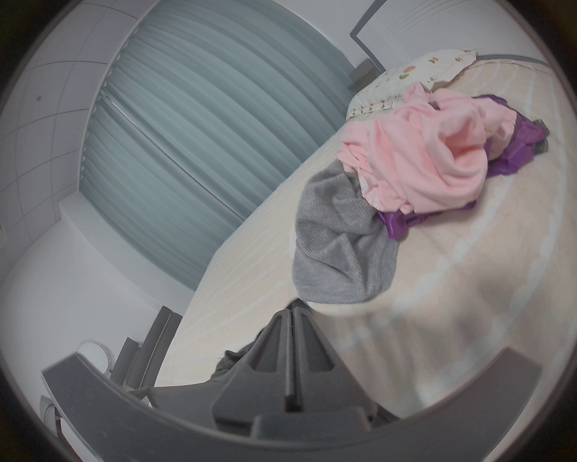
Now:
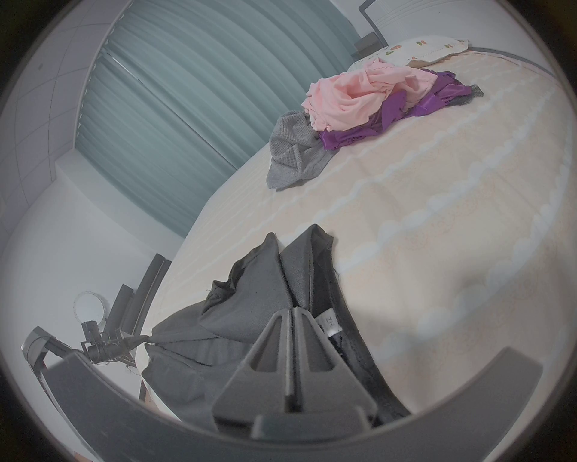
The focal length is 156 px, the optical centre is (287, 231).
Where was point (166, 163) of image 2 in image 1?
[169, 214]
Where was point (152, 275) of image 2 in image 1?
[159, 329]
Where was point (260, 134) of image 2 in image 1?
[264, 182]
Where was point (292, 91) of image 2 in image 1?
[293, 133]
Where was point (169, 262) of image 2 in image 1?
[177, 315]
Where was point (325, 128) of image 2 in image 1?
[399, 208]
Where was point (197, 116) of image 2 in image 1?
[199, 166]
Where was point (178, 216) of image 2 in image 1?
[184, 267]
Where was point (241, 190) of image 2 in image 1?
[252, 261]
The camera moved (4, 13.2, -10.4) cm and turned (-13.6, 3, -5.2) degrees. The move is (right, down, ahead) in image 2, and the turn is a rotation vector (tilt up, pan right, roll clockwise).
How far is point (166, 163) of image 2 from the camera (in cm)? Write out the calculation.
Same point in image 1: (169, 214)
Lens distortion: too large to triangulate
Estimated depth ≈ 137.6 cm
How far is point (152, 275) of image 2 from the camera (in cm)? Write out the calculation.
Same point in image 1: (159, 329)
Lens distortion: too large to triangulate
Estimated depth ≈ 169.4 cm
